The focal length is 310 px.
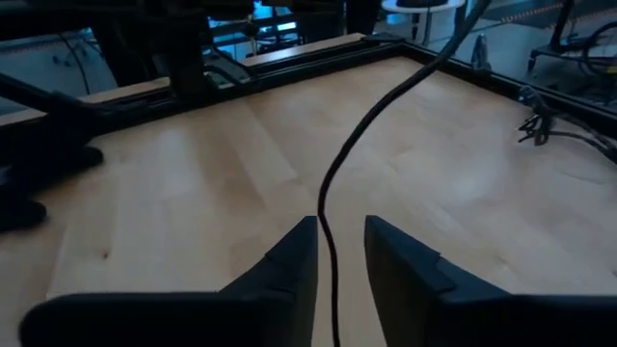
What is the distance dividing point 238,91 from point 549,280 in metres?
0.424

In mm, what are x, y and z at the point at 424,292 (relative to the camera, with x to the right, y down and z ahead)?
(22, 23, 61)

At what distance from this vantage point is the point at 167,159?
36.0 cm

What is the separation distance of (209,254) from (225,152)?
146 mm

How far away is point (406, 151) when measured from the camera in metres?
0.329

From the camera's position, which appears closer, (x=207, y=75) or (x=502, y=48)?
(x=207, y=75)

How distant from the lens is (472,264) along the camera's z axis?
0.216 meters

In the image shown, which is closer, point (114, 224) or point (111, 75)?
point (114, 224)

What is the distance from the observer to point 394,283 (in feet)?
0.251

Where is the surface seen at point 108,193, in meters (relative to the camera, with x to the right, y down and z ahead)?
(-0.208, 0.019, 0.321)

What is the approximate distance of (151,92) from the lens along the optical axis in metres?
0.480

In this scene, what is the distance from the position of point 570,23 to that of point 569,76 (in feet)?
2.958

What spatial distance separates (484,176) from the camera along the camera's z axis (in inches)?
11.25

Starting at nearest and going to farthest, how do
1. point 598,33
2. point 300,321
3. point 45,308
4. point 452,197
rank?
point 45,308 < point 300,321 < point 452,197 < point 598,33

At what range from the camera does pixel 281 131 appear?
1.265 ft

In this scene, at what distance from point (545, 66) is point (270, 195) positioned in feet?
9.050

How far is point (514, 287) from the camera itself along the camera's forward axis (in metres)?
0.200

